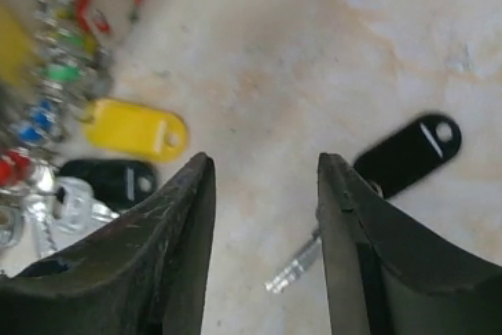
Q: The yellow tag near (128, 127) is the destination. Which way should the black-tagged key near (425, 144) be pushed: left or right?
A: Left.
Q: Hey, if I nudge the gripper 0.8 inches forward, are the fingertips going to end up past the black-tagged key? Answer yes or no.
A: No.
